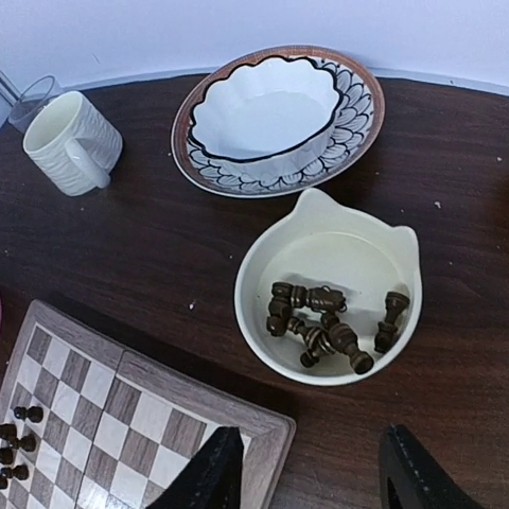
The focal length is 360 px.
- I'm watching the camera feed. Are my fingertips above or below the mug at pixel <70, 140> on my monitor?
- In the image, the fingertips are below the mug at pixel <70, 140>.
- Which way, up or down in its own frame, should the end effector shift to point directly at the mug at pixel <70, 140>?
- To aim directly at the mug at pixel <70, 140>, the end effector must shift, in its own frame, up.
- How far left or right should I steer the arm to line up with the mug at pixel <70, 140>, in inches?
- Something like 9.6 in left.
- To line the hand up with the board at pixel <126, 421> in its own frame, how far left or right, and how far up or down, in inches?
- The gripper should go 5.4 in left and 4.9 in down.
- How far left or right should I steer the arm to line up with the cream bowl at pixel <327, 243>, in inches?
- Something like 0.6 in right.
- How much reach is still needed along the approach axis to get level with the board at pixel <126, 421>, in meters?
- Estimated 0.096 m.
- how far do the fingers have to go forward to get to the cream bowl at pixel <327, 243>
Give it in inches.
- Roughly 7.7 in ahead of the tips.
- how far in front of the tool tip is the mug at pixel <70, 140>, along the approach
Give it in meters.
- 0.261 m forward.
